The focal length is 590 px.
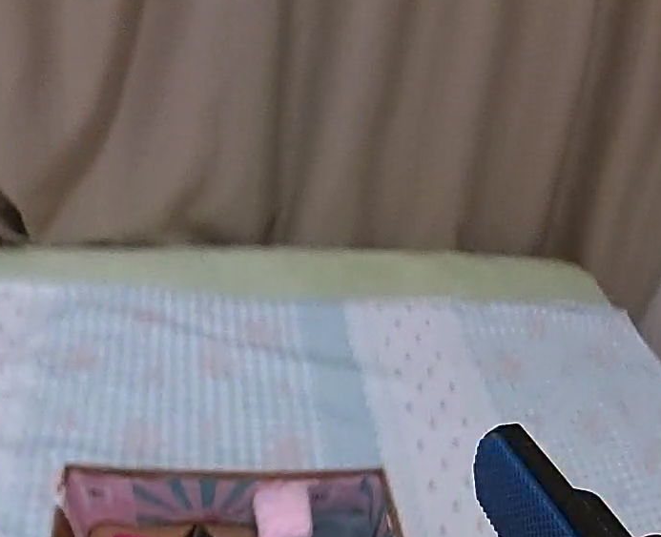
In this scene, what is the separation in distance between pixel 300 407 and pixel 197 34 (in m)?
0.508

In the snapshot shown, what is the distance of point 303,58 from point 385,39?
0.412ft

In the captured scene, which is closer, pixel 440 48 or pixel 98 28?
pixel 98 28

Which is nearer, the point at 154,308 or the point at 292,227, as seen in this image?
the point at 154,308

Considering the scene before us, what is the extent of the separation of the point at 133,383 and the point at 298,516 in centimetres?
29.7

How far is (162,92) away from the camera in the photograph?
775 mm

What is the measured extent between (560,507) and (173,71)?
787mm

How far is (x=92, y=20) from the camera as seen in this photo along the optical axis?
0.675 meters

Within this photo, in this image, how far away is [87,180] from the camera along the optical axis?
2.654 ft

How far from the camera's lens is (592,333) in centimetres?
90.8

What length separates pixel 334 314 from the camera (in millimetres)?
844

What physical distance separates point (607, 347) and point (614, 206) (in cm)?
28.0

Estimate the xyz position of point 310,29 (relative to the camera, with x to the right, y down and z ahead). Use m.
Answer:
(-0.021, -0.351, 0.813)

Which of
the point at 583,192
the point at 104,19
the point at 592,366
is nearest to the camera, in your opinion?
the point at 104,19

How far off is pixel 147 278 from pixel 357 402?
0.368 metres

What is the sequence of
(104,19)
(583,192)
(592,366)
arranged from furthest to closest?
(583,192), (592,366), (104,19)

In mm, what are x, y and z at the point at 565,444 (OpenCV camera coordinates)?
(312, 225, 698)

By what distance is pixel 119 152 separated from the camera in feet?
2.636

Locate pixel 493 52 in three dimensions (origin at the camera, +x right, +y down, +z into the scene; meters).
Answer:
(0.262, -0.328, 0.843)

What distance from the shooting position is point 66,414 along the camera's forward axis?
0.615 metres

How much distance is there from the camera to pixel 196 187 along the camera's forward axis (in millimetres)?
850

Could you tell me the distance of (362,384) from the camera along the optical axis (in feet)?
2.435

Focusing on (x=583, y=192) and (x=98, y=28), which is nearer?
(x=98, y=28)
